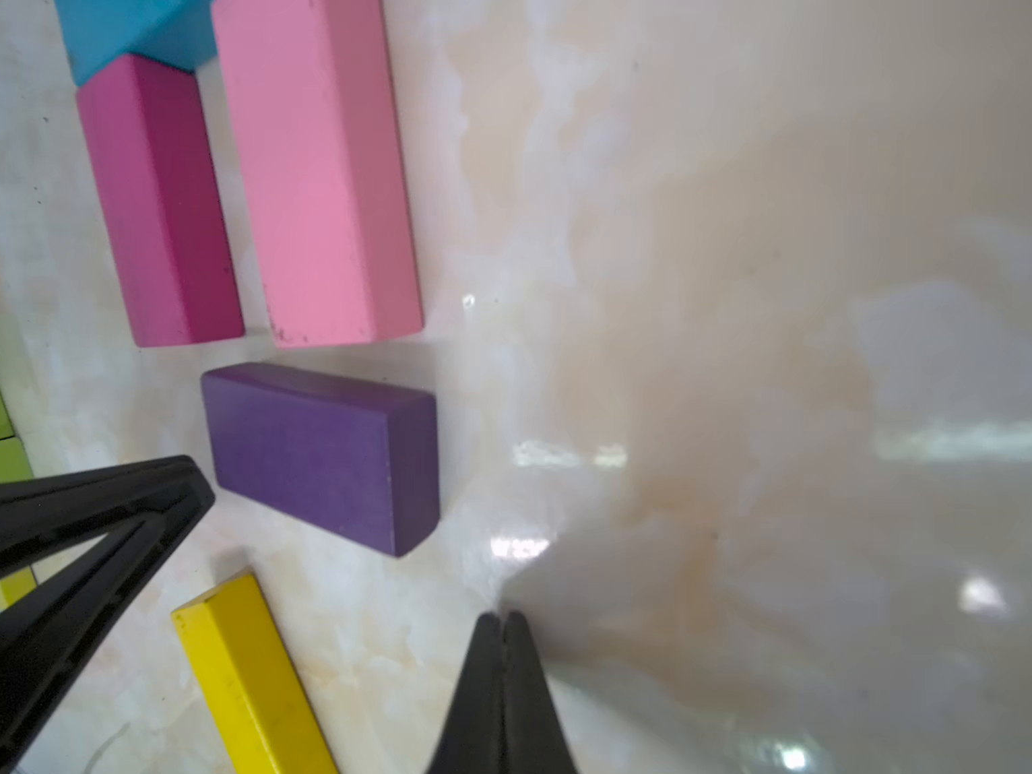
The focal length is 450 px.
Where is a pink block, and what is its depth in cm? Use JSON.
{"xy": [139, 102], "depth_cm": 10.0}
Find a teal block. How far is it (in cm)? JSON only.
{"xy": [157, 29], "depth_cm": 9.3}
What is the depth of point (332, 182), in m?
0.075
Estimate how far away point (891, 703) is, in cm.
6.6
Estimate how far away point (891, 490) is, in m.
0.061
